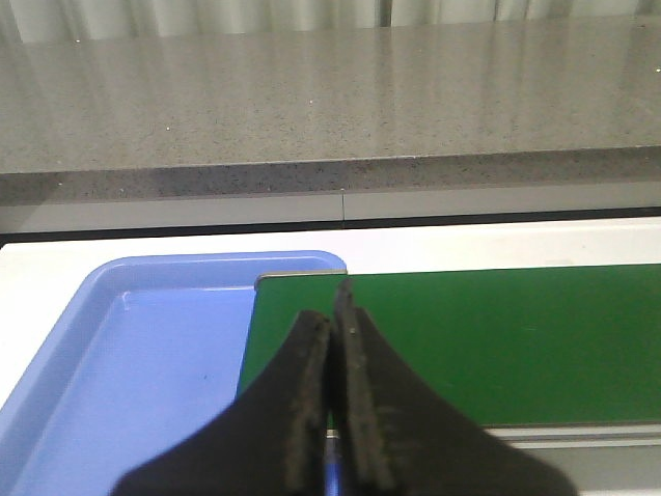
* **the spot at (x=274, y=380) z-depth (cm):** 8
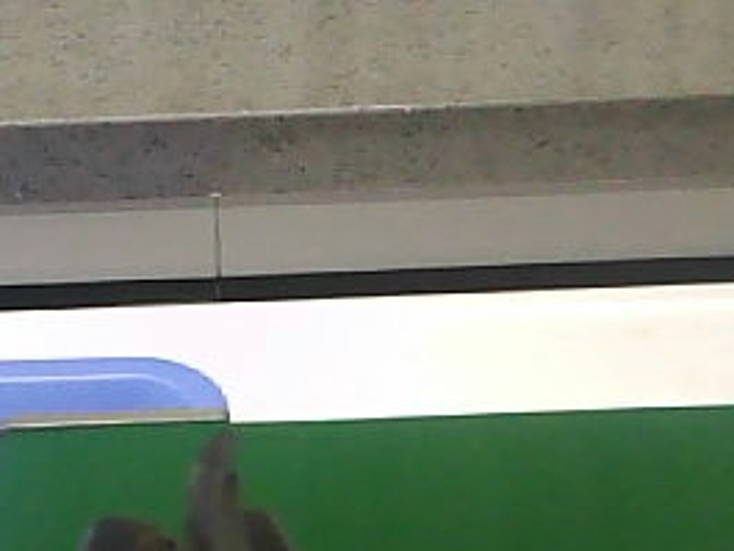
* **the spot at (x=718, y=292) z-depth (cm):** 63
